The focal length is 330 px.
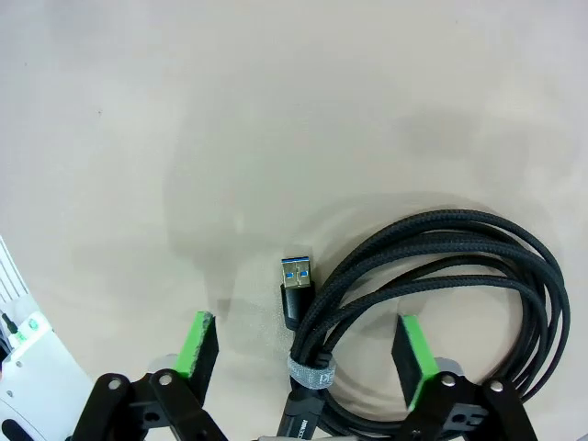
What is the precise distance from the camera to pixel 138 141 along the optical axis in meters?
0.130

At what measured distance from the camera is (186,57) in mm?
116

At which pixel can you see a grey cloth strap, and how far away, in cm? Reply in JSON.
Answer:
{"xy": [311, 373], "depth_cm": 13.6}

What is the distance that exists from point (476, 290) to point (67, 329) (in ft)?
0.804

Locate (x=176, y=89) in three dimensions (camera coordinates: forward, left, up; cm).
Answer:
(12.1, 4.8, 5.6)

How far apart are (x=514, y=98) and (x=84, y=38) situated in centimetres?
19.2

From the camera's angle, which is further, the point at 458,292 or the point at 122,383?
the point at 458,292

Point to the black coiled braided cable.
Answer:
(441, 266)

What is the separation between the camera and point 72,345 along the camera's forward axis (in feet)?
0.601

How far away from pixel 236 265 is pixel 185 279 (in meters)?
0.028

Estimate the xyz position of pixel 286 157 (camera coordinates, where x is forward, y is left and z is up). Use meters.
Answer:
(0.128, 0.003, 0.027)

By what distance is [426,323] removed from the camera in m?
0.150

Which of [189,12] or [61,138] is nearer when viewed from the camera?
[189,12]

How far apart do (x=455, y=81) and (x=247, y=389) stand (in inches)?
7.40

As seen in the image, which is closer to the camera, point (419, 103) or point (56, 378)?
point (419, 103)

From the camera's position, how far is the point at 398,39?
10.7cm

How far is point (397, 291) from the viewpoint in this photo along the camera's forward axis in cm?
13.0

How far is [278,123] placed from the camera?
0.123 metres

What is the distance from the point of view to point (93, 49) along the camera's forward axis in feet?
0.378
